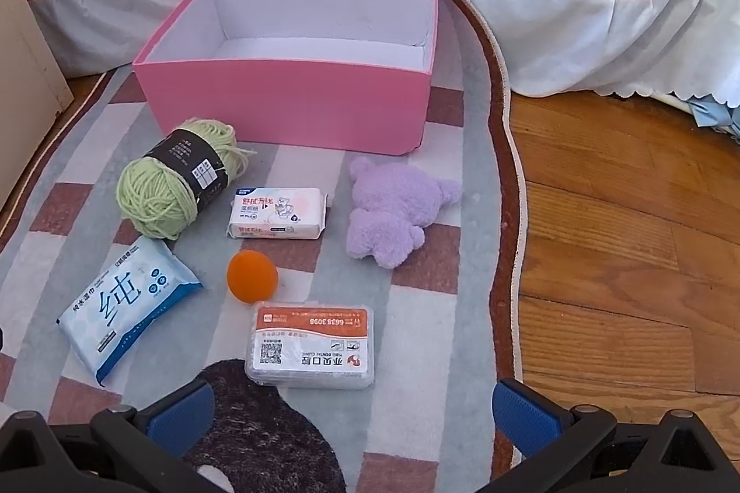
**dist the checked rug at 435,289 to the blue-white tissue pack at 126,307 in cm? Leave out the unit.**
25.4

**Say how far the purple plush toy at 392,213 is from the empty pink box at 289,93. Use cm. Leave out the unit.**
14.6

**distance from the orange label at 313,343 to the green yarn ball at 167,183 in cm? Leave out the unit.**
17.6

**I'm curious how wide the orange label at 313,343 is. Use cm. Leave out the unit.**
5.8

